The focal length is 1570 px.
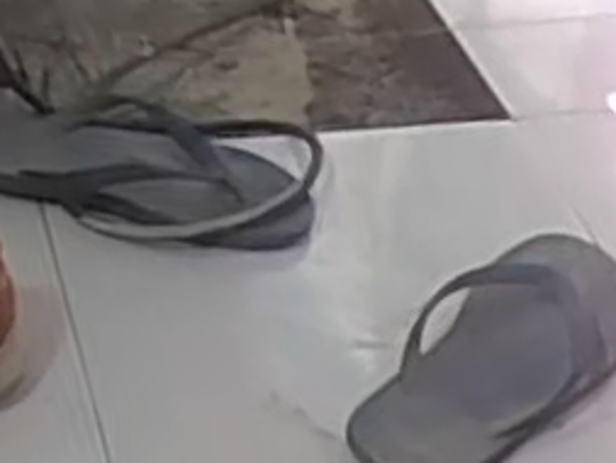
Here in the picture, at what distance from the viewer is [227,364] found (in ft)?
3.35

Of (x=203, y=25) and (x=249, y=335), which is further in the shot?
(x=203, y=25)

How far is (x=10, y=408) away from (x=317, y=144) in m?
0.37

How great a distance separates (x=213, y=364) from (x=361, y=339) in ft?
0.38

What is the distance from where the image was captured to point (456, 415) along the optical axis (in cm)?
98.8

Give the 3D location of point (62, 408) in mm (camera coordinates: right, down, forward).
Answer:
(-153, 110, 966)

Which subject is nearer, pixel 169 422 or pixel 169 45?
pixel 169 422

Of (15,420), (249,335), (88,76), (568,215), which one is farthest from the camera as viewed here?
(88,76)

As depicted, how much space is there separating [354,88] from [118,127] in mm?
330

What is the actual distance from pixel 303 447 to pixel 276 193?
0.23 metres

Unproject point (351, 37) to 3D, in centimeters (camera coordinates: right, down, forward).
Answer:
(4.1, -18.3, 149.3)

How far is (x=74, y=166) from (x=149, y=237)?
7.8 cm

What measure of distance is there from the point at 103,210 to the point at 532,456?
1.153ft

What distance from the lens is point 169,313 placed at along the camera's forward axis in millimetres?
1042

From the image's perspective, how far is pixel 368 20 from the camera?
5.144 feet

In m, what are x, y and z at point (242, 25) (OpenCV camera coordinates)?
(-0.060, -0.188, 1.437)

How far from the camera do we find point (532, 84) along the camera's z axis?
56.34 inches

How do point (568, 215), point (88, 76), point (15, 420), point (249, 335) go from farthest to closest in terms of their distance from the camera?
point (88, 76)
point (568, 215)
point (249, 335)
point (15, 420)

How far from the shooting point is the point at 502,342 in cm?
105.1

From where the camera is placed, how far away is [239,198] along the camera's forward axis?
1.14 meters

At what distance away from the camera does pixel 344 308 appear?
1.09 m

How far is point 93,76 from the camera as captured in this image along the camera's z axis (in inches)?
53.98

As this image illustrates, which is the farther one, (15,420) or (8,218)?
(8,218)
